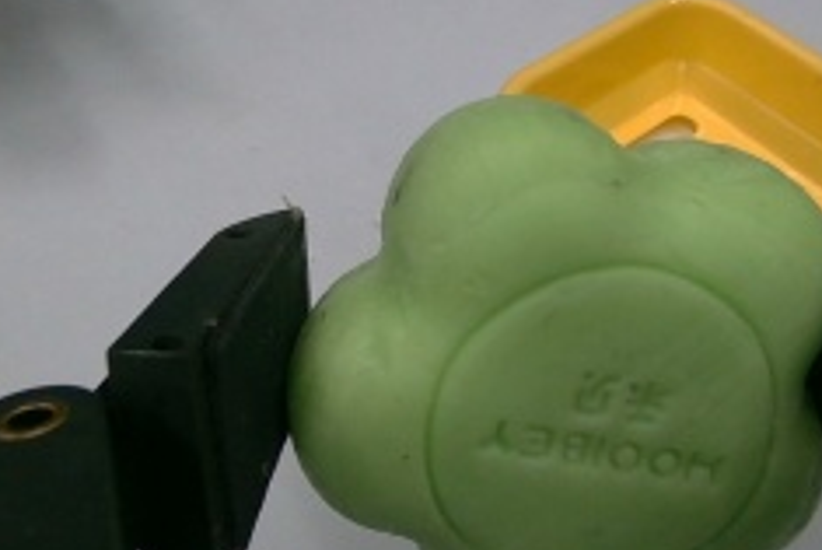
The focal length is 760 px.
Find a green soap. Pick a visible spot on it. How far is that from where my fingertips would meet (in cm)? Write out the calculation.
Where the fingertips would meet: at (541, 278), depth ≈ 11.2 cm
Green soap: at (550, 415), depth ≈ 7.5 cm
Forward = object depth - fingertip depth = 7.5 - 11.2 = -3.7 cm
Right of the fingertips ≈ -0.2 cm
Down from the fingertips ≈ 1.1 cm
Total distance = √(forward² + right² + down²) = √((-3.7)² + (-0.2)² + 1.1²) = 3.9 cm
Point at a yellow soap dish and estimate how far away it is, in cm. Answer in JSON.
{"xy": [687, 68], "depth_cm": 24.2}
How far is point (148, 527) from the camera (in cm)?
7.1
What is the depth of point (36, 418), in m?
0.067
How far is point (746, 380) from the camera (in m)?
0.075
